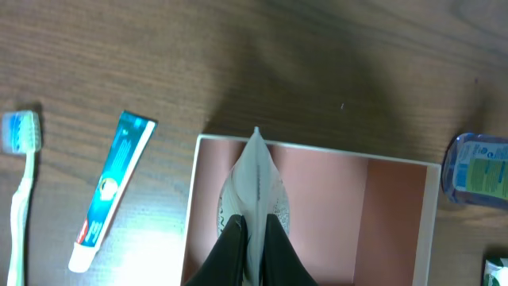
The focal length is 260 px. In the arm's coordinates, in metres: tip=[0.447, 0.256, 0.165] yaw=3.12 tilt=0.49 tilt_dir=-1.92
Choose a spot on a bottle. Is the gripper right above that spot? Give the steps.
Bottle: at (475, 163)
Spot straight below the gripper: (251, 236)
Offset right in the image ≈ 0.267 m
Offset up in the image ≈ 0.020 m
Image right, in the arm's axes = (cos(yaw), sin(yaw)) = (cos(3.12), sin(3.12)) = (-1.000, 0.022)
Image up, in the arm's axes = (-sin(yaw), cos(yaw)) = (-0.022, -1.000)
Move = offset right × image right + offset up × image up = 0.267 × (-1.000, 0.022) + 0.020 × (-0.022, -1.000) = (-0.267, -0.014) m
Goal = tip + move = (0.447, 0.256) + (-0.267, -0.014) = (0.180, 0.242) m
Length of the move = √((-0.267)² + (-0.014)²) = 0.267 m
Lined up (within 0.02 m)? 0.267 ≥ 0.02, so no
